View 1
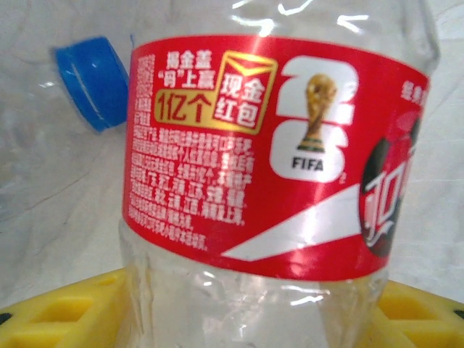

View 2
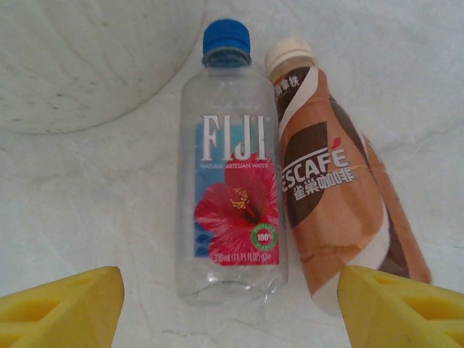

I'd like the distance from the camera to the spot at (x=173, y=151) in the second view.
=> 198 millimeters
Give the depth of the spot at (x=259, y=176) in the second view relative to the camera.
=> 140 millimeters
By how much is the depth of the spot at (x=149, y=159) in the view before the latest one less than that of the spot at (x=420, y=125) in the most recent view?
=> 137 millimeters
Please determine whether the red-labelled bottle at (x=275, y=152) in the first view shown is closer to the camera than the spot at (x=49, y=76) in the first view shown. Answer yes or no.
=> yes
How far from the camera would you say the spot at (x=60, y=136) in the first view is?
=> 124 millimeters
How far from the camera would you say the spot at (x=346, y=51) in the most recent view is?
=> 217 millimeters
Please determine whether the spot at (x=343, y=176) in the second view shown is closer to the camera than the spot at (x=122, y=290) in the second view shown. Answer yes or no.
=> no
